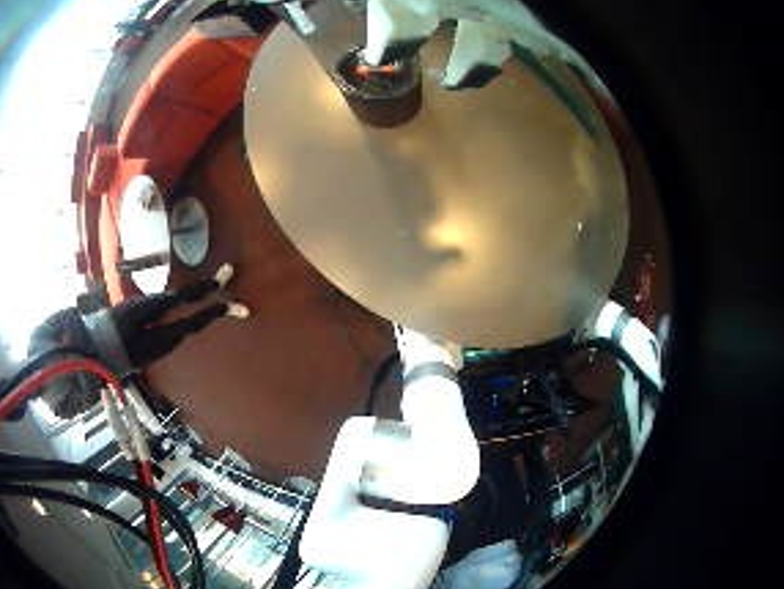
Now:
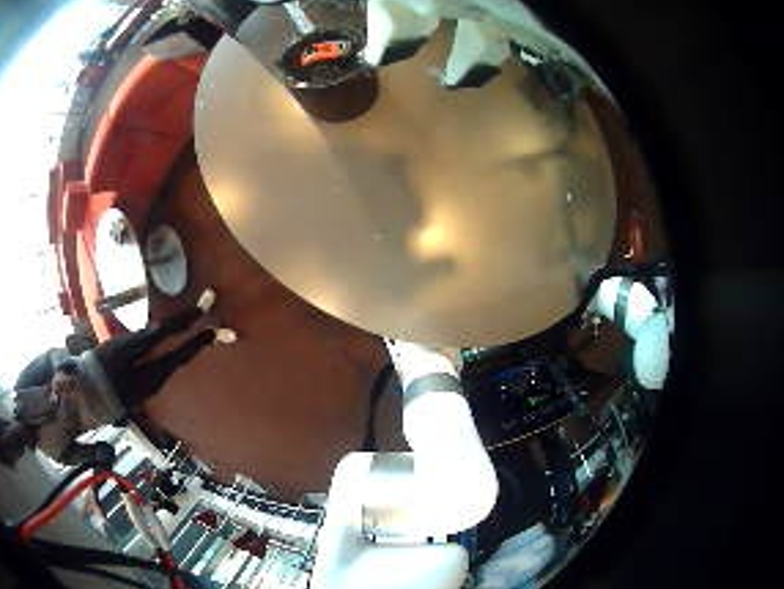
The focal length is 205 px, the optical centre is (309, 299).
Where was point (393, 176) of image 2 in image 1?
[420, 177]
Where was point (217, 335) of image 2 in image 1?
[230, 309]
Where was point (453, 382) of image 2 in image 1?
[452, 373]
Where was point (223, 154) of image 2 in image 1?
[268, 135]
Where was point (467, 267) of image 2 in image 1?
[475, 265]
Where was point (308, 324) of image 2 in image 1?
[319, 309]
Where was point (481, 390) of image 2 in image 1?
[474, 394]
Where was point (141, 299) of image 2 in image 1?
[161, 266]
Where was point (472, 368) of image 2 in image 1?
[470, 370]
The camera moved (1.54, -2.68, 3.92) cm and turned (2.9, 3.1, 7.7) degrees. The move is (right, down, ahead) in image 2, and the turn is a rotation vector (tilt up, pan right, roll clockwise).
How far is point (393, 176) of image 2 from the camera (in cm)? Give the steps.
Same point in image 1: (420, 177)
Lens distortion: too large to triangulate
Estimated depth ≈ 23.8 cm
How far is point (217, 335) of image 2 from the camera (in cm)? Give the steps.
Same point in image 1: (230, 309)
Lens distortion: small
Corrected for the turn = (230, 309) rotated by (-2.9, -3.1, -7.7) degrees = (219, 331)
Disparity in y = 331 − 335 = -4 px, too small to triangulate
Estimated depth ≈ 140.5 cm
